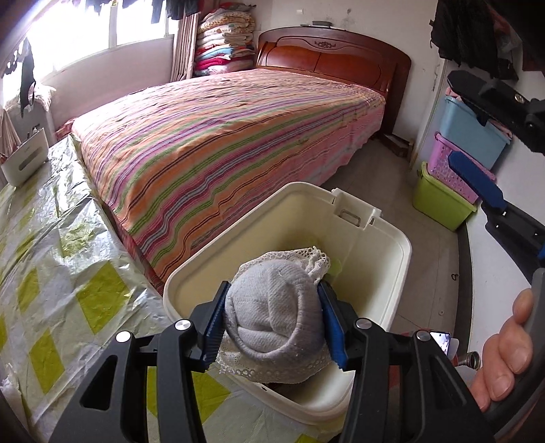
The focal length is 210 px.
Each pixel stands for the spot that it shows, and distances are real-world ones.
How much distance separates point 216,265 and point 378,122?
173.6cm

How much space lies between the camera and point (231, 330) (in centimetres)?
8.2

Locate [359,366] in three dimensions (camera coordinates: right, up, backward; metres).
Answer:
(0.029, -0.045, -0.055)

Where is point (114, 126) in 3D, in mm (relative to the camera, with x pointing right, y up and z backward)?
(-489, 322, -446)

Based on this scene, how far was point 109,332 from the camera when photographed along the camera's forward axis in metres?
0.116

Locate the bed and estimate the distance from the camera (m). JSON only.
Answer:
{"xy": [218, 136], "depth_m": 0.353}

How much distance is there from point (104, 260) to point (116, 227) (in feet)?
0.420

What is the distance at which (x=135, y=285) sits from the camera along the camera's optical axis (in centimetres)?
14.8

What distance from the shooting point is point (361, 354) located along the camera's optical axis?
0.189 feet

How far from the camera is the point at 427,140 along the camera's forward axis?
36.51 inches

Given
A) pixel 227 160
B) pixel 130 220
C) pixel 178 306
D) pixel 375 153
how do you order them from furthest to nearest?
1. pixel 375 153
2. pixel 227 160
3. pixel 130 220
4. pixel 178 306

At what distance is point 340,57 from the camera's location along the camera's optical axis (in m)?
1.376

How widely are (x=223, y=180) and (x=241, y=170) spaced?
53 millimetres

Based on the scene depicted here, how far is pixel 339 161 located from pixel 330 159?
146 millimetres

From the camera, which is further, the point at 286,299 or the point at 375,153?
the point at 375,153

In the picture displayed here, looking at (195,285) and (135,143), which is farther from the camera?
(135,143)

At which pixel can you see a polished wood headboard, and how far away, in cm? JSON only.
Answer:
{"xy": [326, 60], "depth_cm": 145.8}

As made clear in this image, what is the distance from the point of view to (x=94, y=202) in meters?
0.220

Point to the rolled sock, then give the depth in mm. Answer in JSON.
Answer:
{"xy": [273, 313], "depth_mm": 77}

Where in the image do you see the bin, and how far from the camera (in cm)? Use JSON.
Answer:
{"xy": [385, 258], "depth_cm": 22.1}

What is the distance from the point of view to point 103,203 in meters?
0.286
